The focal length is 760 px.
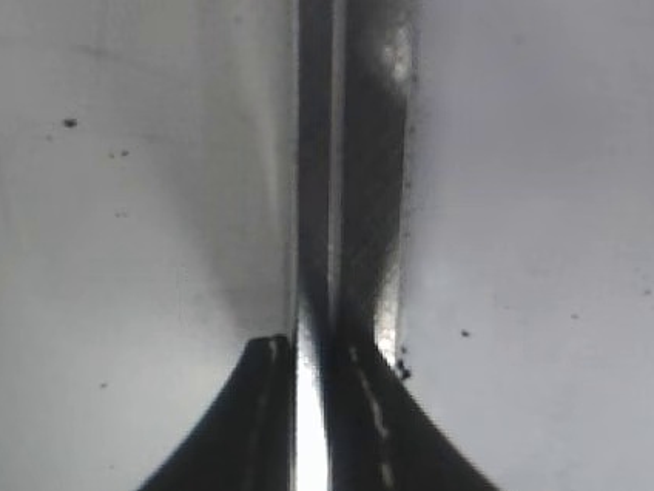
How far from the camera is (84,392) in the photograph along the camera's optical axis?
0.397 feet

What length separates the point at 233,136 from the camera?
0.10m

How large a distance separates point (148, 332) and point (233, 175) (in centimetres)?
2.9

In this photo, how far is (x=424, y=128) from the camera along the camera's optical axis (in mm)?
106

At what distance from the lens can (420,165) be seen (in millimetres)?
109

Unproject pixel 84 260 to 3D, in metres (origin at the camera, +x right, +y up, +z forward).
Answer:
(-0.036, -0.002, 0.111)

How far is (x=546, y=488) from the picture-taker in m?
0.13

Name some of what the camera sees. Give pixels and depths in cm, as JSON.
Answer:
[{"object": "frame strip", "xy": [364, 156], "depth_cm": 10.7}]

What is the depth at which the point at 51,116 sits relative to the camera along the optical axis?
4.02 inches

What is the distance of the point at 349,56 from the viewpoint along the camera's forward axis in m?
0.10

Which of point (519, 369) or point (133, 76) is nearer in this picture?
point (133, 76)

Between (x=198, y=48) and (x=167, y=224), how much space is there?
0.03 meters

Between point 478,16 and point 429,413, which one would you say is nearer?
point 478,16

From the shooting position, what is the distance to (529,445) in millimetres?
129

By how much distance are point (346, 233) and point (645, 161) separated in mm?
44

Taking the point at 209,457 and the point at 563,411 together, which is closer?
the point at 209,457

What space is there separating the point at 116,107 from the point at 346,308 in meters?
0.04

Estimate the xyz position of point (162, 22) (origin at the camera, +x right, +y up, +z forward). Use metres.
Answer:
(-0.022, 0.030, 0.098)
